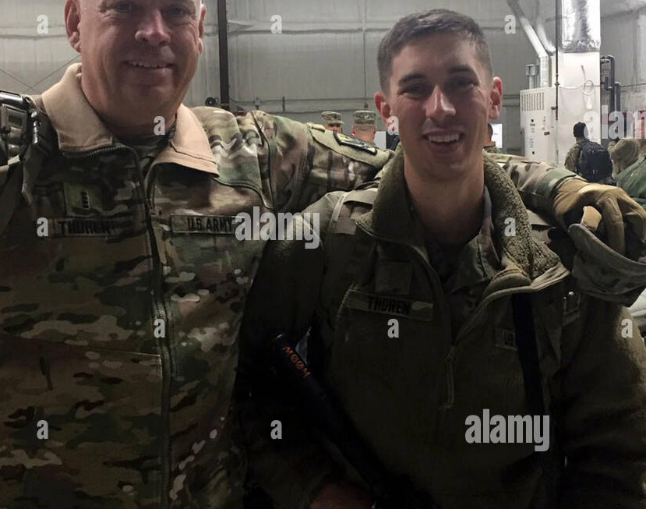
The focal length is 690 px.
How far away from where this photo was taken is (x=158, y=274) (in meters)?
1.34

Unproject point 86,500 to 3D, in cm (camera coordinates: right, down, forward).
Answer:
(-47, 49, 134)

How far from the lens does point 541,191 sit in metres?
1.53

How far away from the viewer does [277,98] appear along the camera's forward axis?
10144 mm

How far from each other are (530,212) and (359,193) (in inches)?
14.8

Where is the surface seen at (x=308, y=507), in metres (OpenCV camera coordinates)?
(-0.03, 0.56, 1.50)

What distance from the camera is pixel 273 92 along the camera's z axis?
10.1 metres

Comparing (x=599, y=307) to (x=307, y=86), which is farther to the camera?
(x=307, y=86)

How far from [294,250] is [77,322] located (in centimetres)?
47

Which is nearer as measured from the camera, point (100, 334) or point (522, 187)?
point (100, 334)

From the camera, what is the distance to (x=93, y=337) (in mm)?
1302

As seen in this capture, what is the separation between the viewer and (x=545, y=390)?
4.74 feet

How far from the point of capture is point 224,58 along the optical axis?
9.72 metres

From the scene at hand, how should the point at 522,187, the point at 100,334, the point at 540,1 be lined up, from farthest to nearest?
the point at 540,1
the point at 522,187
the point at 100,334

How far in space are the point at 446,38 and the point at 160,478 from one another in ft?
3.49

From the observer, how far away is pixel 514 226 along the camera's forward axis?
1.45 m

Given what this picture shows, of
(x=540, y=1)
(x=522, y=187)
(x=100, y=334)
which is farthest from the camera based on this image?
(x=540, y=1)

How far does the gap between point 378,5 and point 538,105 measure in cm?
336

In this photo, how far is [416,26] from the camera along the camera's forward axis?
143cm

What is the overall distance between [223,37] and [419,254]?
8933mm

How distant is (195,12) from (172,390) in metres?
0.76

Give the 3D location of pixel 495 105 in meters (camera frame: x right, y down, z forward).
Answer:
(0.37, -0.32, 1.51)
